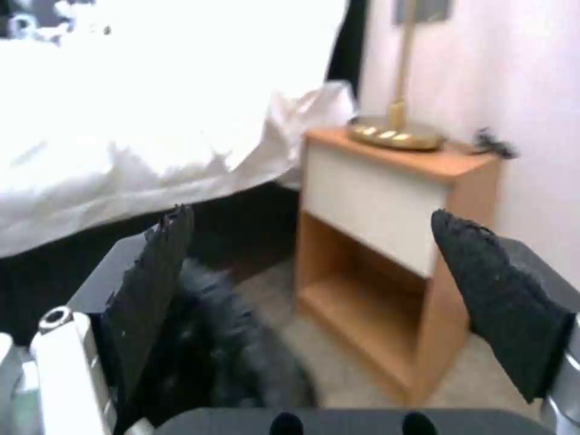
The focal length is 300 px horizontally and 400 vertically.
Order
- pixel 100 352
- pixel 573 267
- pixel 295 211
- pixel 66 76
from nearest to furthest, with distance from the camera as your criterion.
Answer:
pixel 100 352 → pixel 66 76 → pixel 573 267 → pixel 295 211

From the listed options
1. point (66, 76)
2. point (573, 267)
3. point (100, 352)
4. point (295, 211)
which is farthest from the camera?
point (295, 211)

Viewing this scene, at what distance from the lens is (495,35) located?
0.749 metres

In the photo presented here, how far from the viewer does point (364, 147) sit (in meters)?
0.646

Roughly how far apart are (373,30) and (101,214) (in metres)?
0.917

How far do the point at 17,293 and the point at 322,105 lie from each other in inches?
32.67

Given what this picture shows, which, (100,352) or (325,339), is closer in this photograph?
(100,352)

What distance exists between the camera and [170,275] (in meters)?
0.104

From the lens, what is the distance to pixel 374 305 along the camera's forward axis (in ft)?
2.821

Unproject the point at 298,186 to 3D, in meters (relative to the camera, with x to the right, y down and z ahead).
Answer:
(0.021, -0.071, 0.866)

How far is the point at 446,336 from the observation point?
2.306 feet

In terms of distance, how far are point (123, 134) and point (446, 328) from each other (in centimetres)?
76.0

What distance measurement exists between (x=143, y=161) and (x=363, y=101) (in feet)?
2.610

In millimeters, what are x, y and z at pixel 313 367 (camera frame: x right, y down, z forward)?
(58, 290, 762)

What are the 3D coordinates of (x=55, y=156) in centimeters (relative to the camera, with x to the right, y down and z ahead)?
(-37.9, -7.5, 46.8)

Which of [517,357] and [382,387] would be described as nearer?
[517,357]

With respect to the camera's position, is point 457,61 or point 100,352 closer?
point 100,352

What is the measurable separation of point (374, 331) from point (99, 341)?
78.1 cm

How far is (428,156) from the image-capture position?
60.9 cm

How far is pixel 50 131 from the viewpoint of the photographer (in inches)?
18.07

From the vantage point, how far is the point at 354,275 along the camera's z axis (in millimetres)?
979

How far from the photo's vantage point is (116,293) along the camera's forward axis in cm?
7.4

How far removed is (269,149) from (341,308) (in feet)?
1.325
